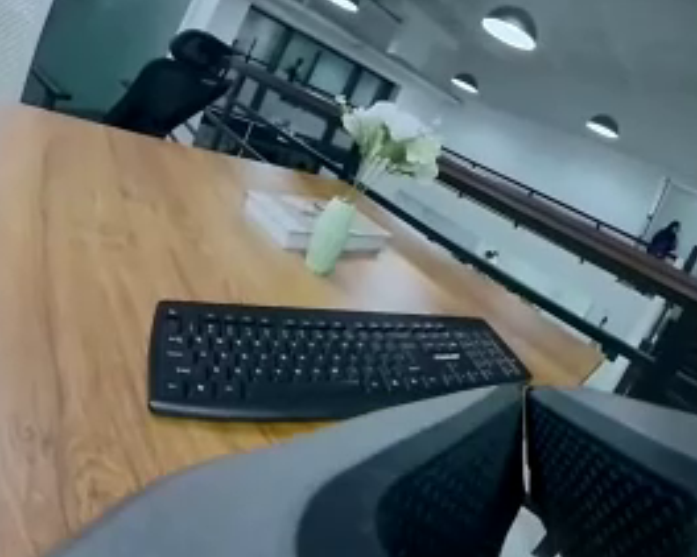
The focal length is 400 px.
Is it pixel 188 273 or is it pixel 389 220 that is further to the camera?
pixel 389 220

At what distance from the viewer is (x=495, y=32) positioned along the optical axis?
2816 millimetres

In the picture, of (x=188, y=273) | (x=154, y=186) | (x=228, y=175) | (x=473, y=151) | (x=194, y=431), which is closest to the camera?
(x=194, y=431)

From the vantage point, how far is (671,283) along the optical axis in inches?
27.64

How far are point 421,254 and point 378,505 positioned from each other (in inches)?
36.96

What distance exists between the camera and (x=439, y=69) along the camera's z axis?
5.186 m

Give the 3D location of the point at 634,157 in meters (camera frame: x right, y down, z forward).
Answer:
(3.765, -1.579, 4.211)

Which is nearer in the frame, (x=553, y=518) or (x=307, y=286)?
(x=553, y=518)

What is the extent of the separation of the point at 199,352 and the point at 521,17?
3310 mm

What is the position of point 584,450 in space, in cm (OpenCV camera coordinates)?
(4.6, 3.9, 7.3)

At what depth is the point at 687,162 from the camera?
3766mm

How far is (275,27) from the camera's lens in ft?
18.143

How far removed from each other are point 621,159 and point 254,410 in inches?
222.90

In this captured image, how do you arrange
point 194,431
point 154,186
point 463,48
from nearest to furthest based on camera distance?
1. point 194,431
2. point 154,186
3. point 463,48

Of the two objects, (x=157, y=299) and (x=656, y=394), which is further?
(x=656, y=394)

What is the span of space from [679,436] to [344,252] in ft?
2.569

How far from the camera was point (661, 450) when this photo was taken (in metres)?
0.055

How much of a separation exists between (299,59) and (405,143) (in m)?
5.941

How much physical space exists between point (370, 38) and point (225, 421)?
6.032 meters

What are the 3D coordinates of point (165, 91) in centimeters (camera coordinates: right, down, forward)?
(-76.9, -68.5, 154.6)

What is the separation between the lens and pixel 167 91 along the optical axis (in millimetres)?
1551

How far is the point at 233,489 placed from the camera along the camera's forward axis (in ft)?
0.227

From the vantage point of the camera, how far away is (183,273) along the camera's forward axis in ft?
1.843
